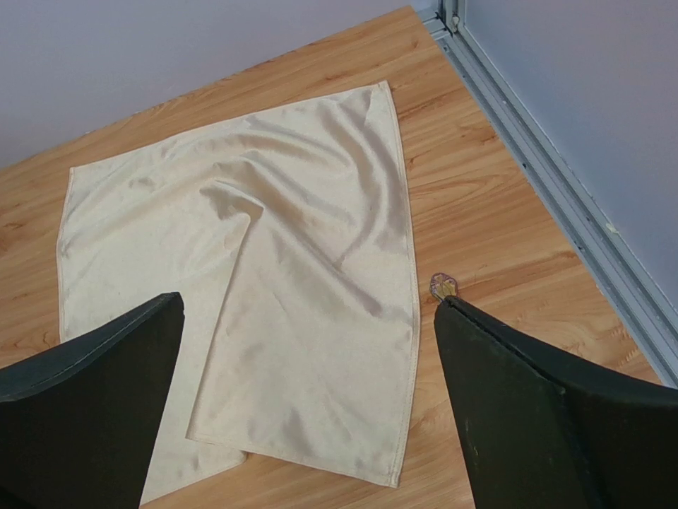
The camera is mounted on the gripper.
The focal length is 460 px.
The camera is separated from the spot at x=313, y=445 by 16 in.
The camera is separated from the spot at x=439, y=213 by 20 in.
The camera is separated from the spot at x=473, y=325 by 5 in.
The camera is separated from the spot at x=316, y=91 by 25 in.
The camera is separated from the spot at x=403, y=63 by 24 in.
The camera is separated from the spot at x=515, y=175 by 20 in.
